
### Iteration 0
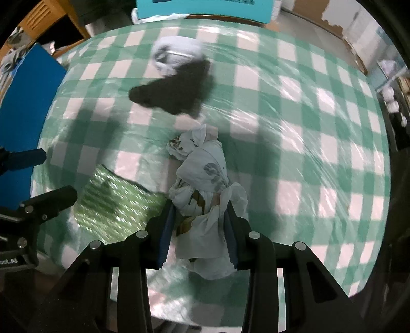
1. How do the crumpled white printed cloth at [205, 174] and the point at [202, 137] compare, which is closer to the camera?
The crumpled white printed cloth at [205, 174].

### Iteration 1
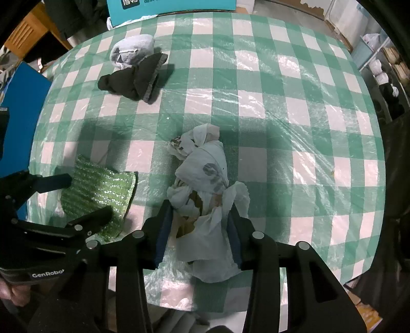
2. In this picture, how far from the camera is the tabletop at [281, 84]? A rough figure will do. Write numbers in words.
Sixteen centimetres.
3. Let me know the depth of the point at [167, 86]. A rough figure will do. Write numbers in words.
Seventeen centimetres.
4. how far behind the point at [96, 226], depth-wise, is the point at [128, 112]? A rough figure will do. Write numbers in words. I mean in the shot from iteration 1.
Six centimetres.
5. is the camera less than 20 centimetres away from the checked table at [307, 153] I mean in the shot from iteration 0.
Yes.

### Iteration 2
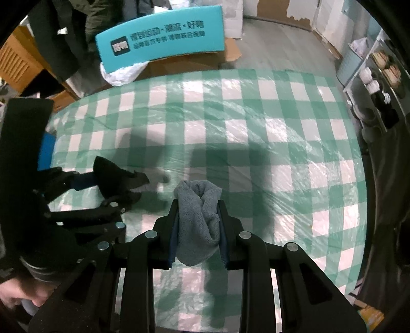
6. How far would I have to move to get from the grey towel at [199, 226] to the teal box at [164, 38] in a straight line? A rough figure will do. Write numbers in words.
Forty-two centimetres.
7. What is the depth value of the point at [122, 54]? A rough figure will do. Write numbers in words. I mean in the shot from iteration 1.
Fourteen centimetres.
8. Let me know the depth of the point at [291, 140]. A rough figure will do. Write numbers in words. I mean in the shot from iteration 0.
Sixteen centimetres.

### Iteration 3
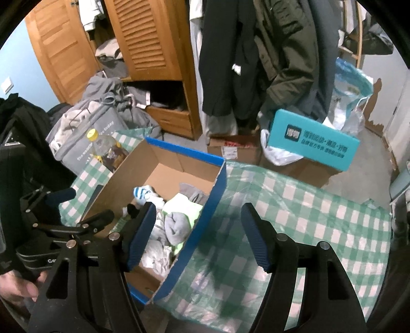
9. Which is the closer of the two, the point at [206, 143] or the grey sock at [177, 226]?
The grey sock at [177, 226].
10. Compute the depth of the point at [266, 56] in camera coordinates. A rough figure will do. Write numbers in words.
Forty-two centimetres.
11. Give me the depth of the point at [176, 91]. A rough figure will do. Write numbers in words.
One hundred sixteen centimetres.
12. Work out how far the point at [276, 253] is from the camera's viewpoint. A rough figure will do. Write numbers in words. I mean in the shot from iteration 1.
Six centimetres.

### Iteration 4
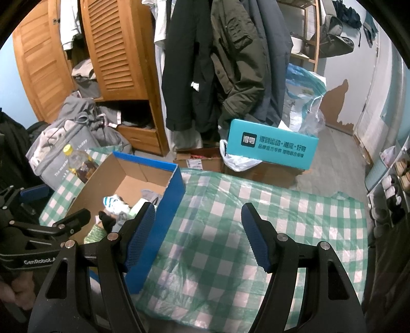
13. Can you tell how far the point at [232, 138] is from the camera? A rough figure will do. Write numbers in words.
Fifty-five centimetres.
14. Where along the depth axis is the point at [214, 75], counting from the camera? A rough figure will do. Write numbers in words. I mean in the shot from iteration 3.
Forty-nine centimetres.
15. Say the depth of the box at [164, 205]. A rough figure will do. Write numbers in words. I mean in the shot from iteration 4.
Thirty-two centimetres.
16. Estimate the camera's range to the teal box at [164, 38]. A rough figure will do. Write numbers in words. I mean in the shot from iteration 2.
Thirty centimetres.
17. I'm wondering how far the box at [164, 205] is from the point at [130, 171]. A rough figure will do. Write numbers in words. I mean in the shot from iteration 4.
Twenty-one centimetres.
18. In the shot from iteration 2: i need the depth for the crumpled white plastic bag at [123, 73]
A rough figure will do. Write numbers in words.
Thirty-five centimetres.
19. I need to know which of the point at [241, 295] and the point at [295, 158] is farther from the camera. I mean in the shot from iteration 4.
The point at [295, 158].
